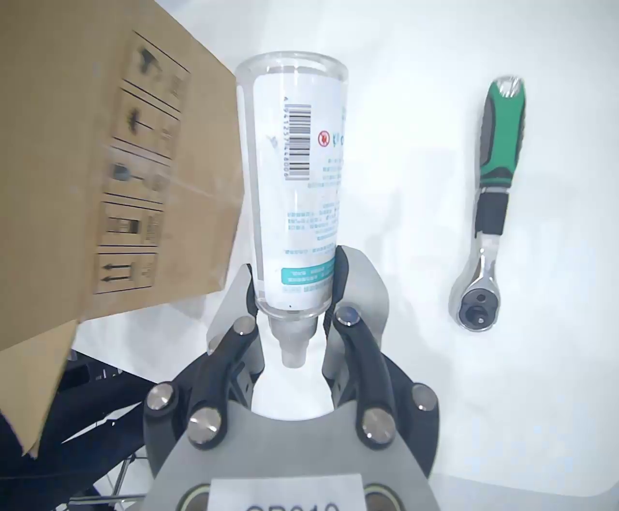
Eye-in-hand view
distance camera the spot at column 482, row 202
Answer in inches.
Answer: 7.0 in
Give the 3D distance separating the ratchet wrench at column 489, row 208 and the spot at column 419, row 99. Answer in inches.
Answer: 4.7 in
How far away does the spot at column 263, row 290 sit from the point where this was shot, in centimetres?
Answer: 10.1 cm
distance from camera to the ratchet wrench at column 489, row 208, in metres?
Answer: 0.174 m
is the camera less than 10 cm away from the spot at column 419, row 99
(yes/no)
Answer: no
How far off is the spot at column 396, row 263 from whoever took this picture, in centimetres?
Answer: 22.5 cm
